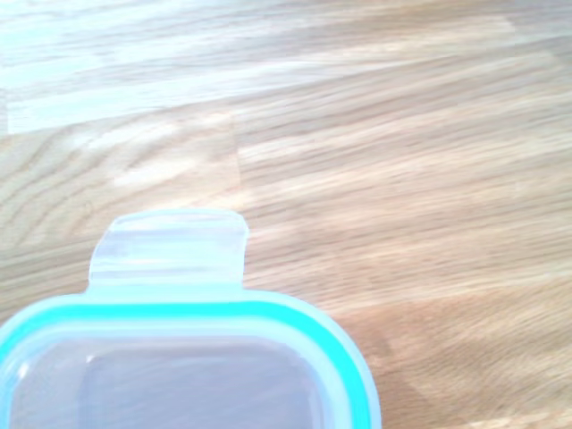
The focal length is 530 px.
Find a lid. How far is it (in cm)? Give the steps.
Pixel: (165, 346)
Edge pixels: (11, 319), (331, 319)
Size in pixels = 331 - 11 = 320 px
Physical size: about 13.7 cm
Depth = focal length * physical size / size in pixels = 530 * 13.7 / 320 = 22.7 cm
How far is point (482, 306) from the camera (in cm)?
22.8
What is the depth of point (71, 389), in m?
0.223
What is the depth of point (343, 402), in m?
0.224
